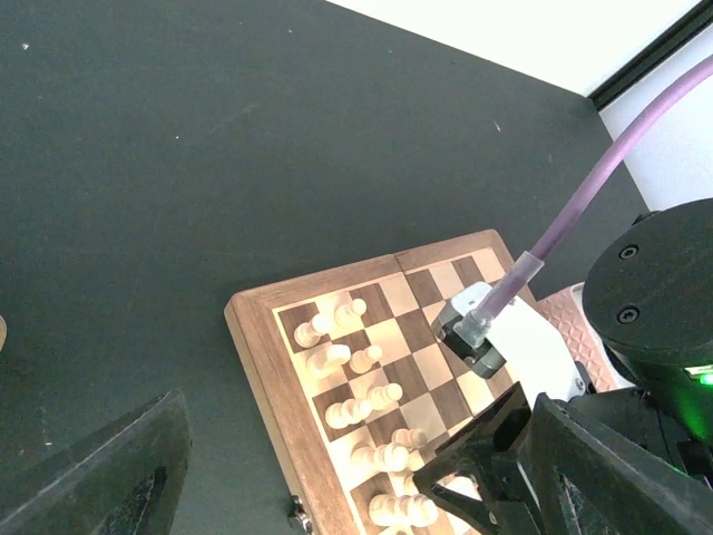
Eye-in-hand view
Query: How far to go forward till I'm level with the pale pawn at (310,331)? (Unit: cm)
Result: Estimated 16.6 centimetres.
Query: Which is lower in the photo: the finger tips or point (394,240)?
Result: In the photo, the finger tips appear lower than point (394,240).
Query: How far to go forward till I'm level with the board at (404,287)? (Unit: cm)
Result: Estimated 24.7 centimetres.
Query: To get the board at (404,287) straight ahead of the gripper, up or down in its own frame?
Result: In the gripper's own frame, pointing straight at the board at (404,287) requires the gripper to move down.
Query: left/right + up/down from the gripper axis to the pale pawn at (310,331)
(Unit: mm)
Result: Move the gripper 34 millimetres to the left and 87 millimetres down.
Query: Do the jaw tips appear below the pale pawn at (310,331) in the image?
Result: Yes.
